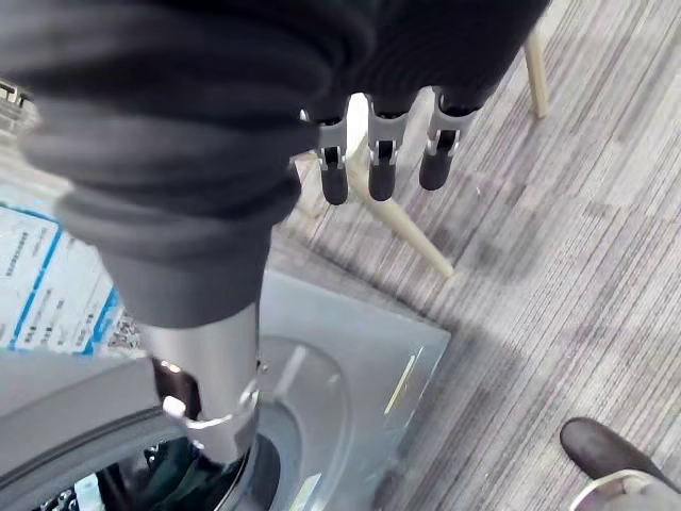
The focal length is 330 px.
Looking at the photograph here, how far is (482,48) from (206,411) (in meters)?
0.104

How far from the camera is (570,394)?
1.522 ft

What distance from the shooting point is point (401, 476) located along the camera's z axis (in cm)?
55.2

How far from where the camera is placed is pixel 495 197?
600 millimetres

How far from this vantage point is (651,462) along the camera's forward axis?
0.389m

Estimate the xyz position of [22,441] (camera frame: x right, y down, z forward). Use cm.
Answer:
(-13.9, 7.8, 15.4)

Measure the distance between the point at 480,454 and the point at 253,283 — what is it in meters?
0.566

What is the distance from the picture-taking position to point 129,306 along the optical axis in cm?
6.5

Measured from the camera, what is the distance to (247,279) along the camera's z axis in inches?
2.62

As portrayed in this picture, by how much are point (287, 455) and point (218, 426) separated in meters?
0.286

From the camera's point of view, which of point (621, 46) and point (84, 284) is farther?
point (621, 46)

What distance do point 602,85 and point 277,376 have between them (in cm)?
69.0

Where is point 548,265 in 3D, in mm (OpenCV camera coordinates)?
(347, -9, 522)

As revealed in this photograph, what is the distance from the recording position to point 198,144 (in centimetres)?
4.8

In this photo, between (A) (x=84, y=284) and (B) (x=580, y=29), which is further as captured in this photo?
(B) (x=580, y=29)

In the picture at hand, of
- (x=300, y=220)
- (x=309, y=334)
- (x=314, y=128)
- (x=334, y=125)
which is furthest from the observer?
(x=300, y=220)

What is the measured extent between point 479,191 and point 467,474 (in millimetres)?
472

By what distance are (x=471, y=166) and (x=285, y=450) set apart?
589 mm

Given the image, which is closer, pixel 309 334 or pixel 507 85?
pixel 309 334

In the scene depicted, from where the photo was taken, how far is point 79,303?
7.31 inches

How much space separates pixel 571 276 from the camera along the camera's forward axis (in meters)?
0.501

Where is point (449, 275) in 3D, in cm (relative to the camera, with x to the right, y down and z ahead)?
(22.2, 0.6, 59.5)

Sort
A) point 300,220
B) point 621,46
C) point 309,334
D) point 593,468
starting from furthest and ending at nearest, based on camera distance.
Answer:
point 300,220 → point 621,46 → point 593,468 → point 309,334
